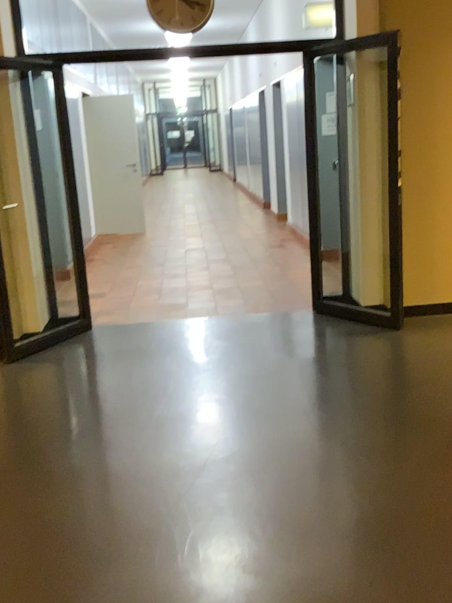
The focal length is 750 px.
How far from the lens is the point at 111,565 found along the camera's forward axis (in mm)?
2616

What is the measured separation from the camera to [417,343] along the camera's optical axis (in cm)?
488

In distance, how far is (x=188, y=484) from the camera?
319 centimetres

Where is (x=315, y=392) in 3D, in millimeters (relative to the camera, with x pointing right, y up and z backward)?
(496, -505, -4165)

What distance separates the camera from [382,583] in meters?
2.39

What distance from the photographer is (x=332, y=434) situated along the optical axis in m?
3.58

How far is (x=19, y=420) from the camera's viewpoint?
404cm

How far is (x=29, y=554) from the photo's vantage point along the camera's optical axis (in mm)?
2720

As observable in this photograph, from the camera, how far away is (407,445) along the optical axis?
134 inches

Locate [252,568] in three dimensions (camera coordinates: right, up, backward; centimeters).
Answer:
(9, -90, -254)

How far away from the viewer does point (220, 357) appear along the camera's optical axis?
493 cm

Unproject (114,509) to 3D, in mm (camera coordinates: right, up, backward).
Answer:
(-442, -823, -3013)
